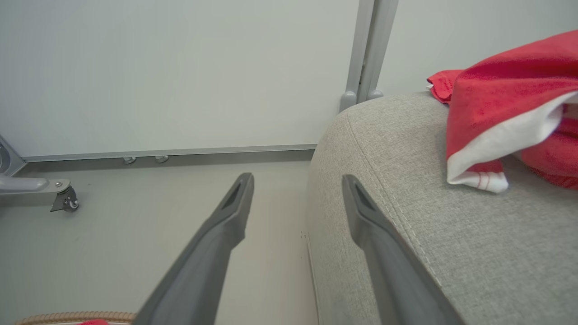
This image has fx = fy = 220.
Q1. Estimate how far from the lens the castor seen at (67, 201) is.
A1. 0.563 m

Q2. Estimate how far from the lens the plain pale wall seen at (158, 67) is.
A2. 0.500 m

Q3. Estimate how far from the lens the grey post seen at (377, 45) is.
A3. 0.499 m

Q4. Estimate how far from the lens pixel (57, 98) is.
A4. 0.524 m

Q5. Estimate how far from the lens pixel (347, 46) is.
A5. 0.496 m

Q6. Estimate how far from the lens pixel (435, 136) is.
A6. 0.202 m

